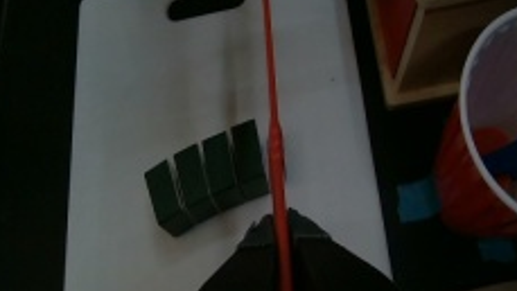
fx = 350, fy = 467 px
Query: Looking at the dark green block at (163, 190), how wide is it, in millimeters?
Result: 18 millimetres
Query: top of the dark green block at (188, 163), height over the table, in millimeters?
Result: 41 millimetres
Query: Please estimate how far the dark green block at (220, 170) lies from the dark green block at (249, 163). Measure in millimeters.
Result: 23 millimetres
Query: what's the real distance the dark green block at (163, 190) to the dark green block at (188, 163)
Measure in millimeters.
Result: 24 millimetres
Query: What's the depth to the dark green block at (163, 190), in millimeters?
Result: 269 millimetres
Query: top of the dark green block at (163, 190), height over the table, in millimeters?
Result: 41 millimetres
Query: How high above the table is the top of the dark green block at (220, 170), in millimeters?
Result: 41 millimetres
